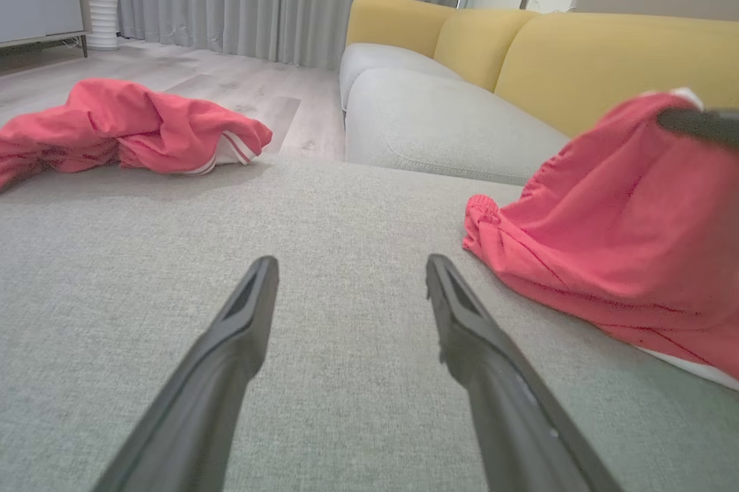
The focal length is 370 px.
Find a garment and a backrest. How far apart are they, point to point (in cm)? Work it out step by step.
Garment: at (165, 133), depth ≈ 32.5 cm
Backrest: at (585, 59), depth ≈ 103.3 cm
Gap across the image ≈ 93.0 cm
Depth gap = 103.3 − 32.5 = 70.8 cm
Distance = √(gap across the image² + depth gap²) = √(93.0² + 70.8²) = 116.9 cm
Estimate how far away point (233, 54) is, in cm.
348.2
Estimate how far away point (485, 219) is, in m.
0.307
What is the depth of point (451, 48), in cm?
224.7
